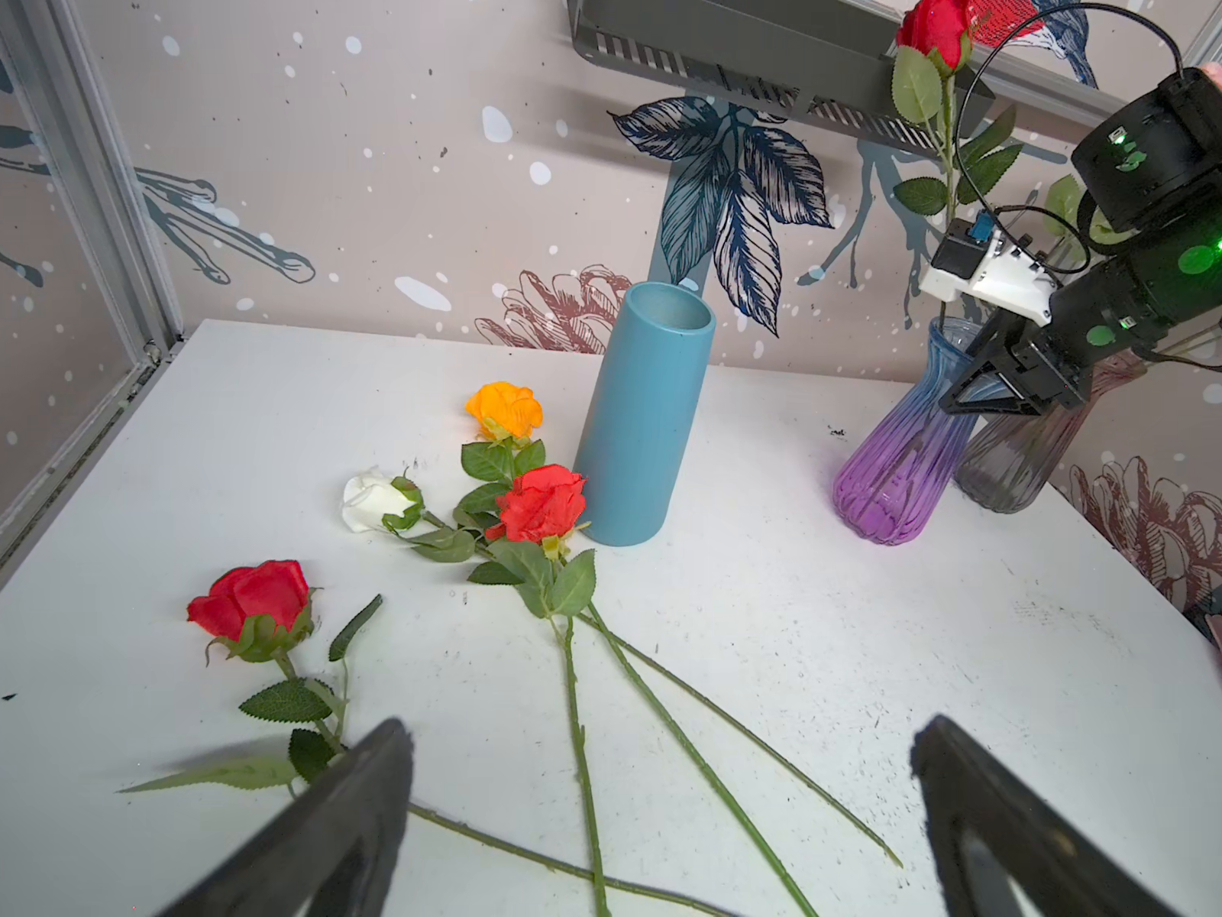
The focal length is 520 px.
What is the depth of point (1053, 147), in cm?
71.5
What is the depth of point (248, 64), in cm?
47.2
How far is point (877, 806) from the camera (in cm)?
37.4
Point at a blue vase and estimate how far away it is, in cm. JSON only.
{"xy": [646, 390], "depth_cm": 38.4}
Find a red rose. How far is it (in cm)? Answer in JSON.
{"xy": [544, 504], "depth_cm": 40.4}
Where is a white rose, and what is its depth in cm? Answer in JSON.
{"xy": [371, 498], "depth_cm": 41.2}
